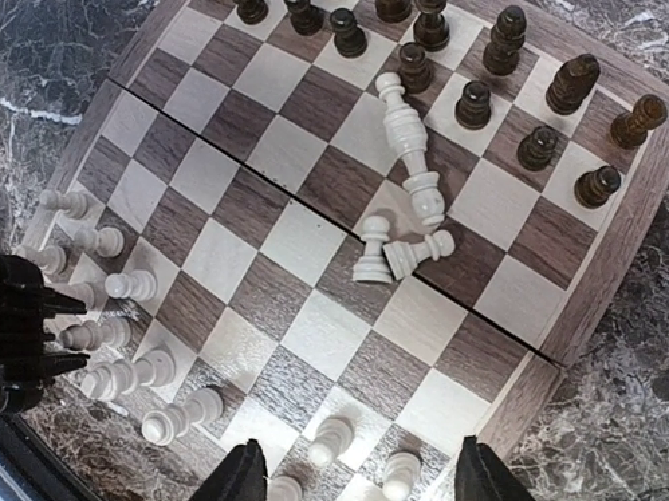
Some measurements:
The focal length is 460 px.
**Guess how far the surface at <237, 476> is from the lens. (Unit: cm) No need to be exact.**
Looks like 8 cm.

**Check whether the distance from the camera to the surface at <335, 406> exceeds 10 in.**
No.

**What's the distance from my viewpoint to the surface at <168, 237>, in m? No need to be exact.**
That's 0.22 m.

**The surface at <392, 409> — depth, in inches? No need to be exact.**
The surface at <392, 409> sits about 7 in away.

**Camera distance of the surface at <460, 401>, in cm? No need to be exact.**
Around 18 cm.

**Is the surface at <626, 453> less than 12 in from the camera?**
Yes.

